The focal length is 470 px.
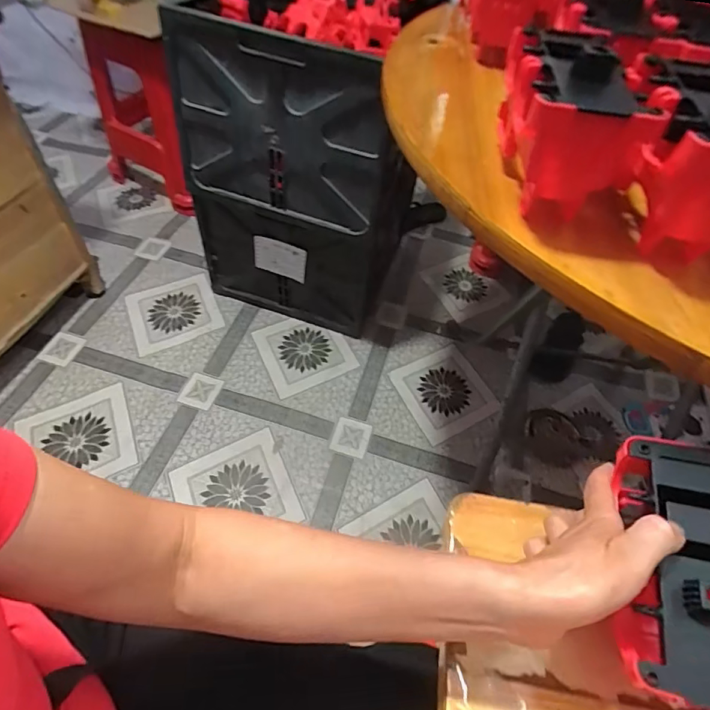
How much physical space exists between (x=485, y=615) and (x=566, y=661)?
117 mm

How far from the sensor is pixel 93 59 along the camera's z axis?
4.058ft

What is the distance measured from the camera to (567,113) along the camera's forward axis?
29.3cm

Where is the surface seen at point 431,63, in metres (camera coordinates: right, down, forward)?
(0.101, -0.383, 0.611)

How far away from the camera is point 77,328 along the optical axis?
1143 mm

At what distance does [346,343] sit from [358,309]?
104mm

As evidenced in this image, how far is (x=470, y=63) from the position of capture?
2.063ft

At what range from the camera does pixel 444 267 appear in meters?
1.495

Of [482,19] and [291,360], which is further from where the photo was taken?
[291,360]

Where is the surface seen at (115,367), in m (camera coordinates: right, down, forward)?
(-0.565, 0.030, 1.094)

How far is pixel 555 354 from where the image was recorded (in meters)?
1.185

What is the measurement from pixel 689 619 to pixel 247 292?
3.692 ft

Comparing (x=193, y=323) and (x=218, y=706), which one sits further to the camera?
(x=193, y=323)

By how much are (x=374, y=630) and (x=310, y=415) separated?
31.26 inches

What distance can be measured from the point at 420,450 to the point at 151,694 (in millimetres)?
753

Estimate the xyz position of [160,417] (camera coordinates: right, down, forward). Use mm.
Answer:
(-429, 138, 1024)

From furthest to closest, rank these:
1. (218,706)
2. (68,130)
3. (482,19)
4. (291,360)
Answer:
1. (68,130)
2. (291,360)
3. (482,19)
4. (218,706)

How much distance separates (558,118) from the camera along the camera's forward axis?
0.296 meters

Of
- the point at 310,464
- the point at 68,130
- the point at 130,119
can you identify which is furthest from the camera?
the point at 68,130

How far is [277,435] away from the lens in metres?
1.014

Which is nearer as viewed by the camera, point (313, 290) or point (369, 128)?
point (369, 128)

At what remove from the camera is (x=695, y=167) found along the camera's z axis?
27.8cm

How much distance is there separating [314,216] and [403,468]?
0.559 meters
